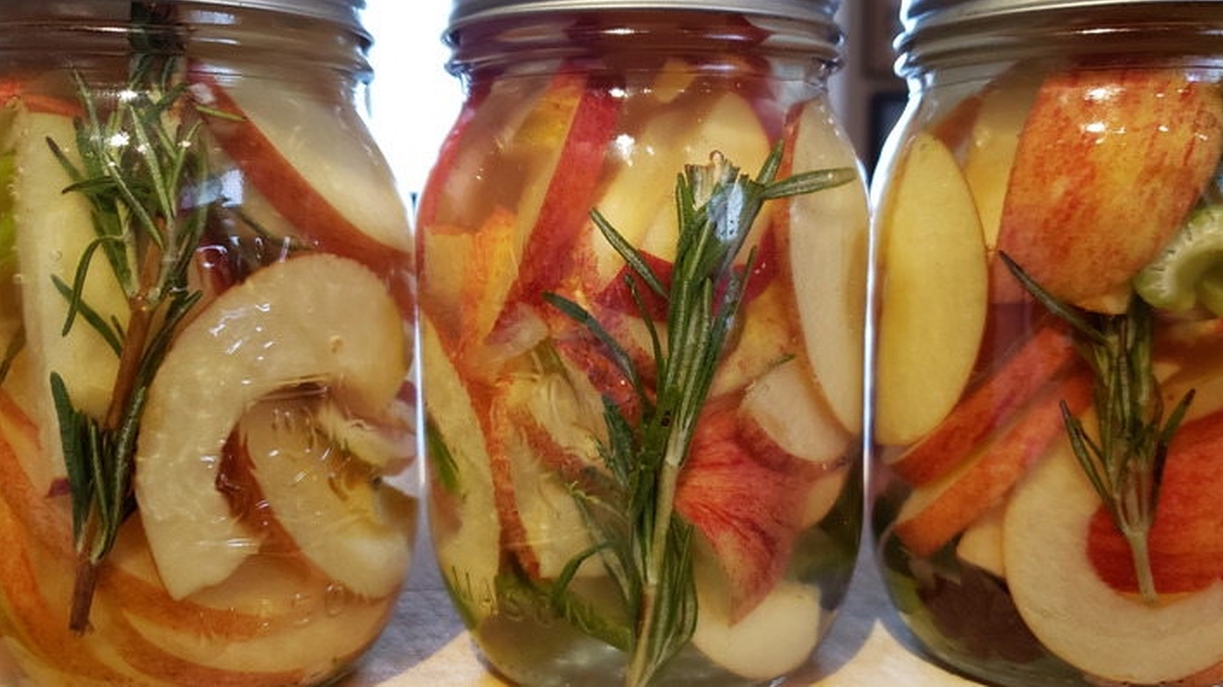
How far does the rosemary sprig at pixel <149, 278> lie from the point of view of this shot?
A: 38.7 cm B: 57.5 cm C: 85.5 cm D: 26.0 cm
=> D
How much length does the rosemary sprig at pixel <149, 278> have?
A: 1.6 cm B: 10.3 cm C: 5.5 cm D: 2.9 cm
=> B
Grasp planning: width of the apple slice at pixel <61, 259>?
=> 1.6 cm.
What would a ruler say the apple slice at pixel <61, 259> is, lengthwise?
A: 6.5 cm B: 3.0 cm C: 1.4 cm
=> A
What distance separates the apple slice at pixel <61, 259> from the camera?
A: 46.5 cm B: 14.7 cm C: 26.2 cm D: 8.3 cm
=> C
Give your best guess for how wide the rosemary sprig at pixel <149, 278> is.
=> 2.5 cm.
